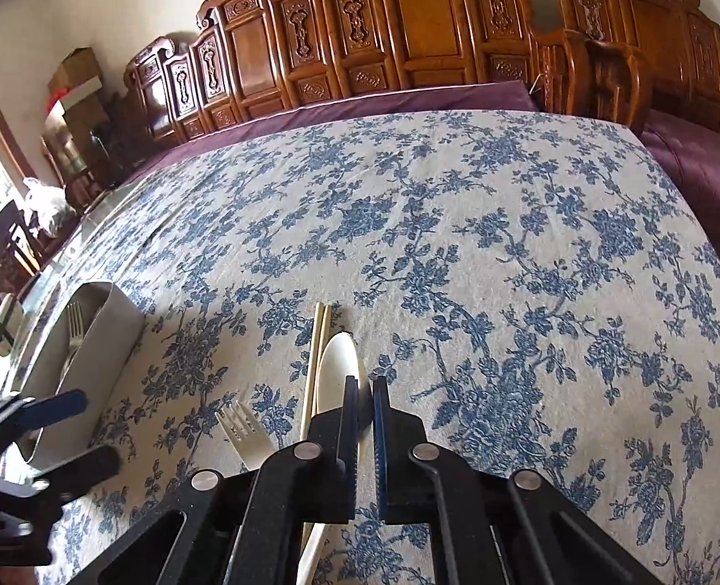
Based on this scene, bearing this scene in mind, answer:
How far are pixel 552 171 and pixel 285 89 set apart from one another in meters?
1.165

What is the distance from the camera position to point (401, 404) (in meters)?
0.174

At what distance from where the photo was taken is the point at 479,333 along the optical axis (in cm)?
19.0

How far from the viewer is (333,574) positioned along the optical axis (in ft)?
0.387

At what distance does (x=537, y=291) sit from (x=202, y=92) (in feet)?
5.320

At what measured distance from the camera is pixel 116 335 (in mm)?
247

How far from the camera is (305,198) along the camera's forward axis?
0.350m

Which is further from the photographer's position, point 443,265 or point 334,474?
point 443,265

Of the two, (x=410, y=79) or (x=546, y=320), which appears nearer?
(x=546, y=320)

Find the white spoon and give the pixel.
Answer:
(338, 363)

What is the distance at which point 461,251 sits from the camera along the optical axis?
0.785 ft

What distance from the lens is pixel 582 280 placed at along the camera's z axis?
0.634 ft

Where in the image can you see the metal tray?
(96, 352)

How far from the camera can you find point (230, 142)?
1.032 meters

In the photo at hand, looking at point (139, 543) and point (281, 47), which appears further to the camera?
point (281, 47)

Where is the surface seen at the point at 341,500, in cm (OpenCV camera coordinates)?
(-0.5, 4.9, 6.6)

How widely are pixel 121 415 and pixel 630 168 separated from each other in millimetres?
584

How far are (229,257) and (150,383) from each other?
14.7 centimetres

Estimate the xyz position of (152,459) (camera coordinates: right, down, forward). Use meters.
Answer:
(-0.155, 0.122, 0.183)
